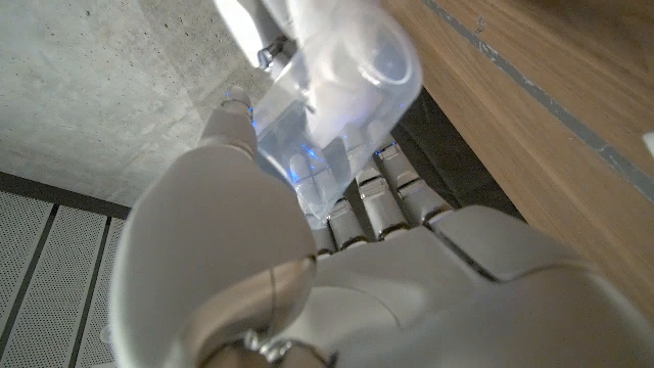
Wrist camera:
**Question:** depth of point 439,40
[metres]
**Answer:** 0.409 metres

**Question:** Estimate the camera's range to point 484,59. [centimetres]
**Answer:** 31.3 centimetres

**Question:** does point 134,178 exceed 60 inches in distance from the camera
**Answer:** No

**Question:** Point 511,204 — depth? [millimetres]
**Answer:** 438 millimetres

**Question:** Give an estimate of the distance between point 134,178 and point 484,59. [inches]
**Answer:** 52.6 inches

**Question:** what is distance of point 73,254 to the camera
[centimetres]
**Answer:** 96.5 centimetres

